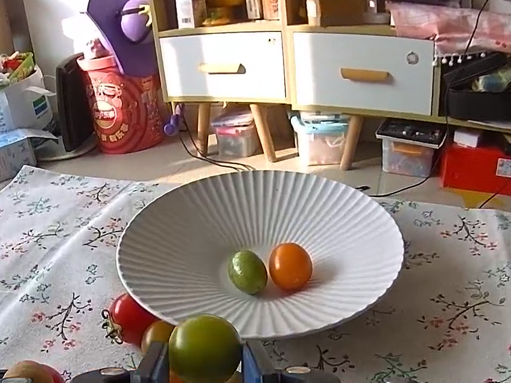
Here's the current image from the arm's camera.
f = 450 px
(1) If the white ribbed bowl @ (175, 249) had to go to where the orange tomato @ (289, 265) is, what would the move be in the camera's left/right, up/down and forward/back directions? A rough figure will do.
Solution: 0.08 metres to the right, 0.01 metres down, 0.04 metres back.
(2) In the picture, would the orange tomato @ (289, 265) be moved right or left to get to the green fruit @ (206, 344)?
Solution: Left.
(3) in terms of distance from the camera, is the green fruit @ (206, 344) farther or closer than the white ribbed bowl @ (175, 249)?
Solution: Closer.
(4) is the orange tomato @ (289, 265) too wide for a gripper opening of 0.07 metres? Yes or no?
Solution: No.
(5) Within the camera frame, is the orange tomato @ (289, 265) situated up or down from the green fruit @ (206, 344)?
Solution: Up.
